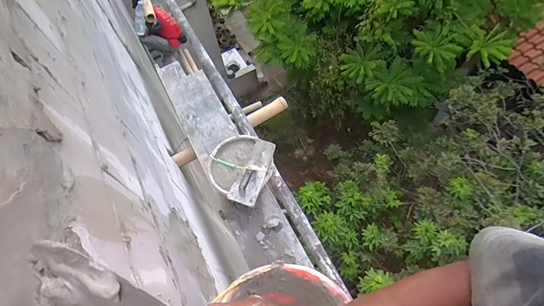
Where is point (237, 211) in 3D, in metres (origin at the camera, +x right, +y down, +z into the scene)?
(-0.148, 0.250, 1.311)

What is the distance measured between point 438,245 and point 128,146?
8.308ft

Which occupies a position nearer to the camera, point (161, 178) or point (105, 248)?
point (105, 248)

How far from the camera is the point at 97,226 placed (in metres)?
0.415

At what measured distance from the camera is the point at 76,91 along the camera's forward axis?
0.602 metres

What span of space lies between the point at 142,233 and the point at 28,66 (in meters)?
0.321

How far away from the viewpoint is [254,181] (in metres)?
1.189

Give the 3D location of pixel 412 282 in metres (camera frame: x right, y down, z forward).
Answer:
(0.156, 0.143, 0.342)

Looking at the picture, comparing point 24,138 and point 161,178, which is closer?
point 24,138

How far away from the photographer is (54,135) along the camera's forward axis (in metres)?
0.411

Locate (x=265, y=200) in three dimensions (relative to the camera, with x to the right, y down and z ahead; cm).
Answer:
(-2.9, 20.8, 133.8)

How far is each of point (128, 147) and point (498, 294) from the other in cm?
76.0

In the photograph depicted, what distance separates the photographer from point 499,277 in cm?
28.6

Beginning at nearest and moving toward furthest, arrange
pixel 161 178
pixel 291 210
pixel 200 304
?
pixel 200 304, pixel 161 178, pixel 291 210

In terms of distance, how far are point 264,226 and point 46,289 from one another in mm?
1107

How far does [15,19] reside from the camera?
0.482 metres

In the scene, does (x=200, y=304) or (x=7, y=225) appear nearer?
(x=7, y=225)

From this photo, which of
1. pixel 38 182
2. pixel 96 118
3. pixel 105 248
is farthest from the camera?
pixel 96 118

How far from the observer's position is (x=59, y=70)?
0.564m

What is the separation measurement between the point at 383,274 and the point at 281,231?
1.705 metres

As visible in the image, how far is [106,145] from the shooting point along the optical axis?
620mm

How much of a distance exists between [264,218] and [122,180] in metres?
0.775

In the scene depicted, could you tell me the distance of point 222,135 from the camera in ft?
4.891
